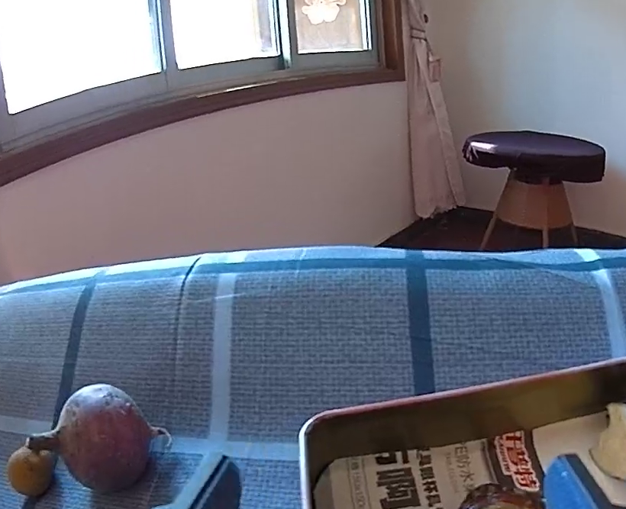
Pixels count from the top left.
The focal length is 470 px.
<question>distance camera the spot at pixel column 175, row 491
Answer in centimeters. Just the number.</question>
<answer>19.1</answer>
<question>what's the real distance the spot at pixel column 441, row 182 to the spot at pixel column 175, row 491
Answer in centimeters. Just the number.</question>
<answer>225.0</answer>
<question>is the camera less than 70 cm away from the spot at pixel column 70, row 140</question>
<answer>no</answer>
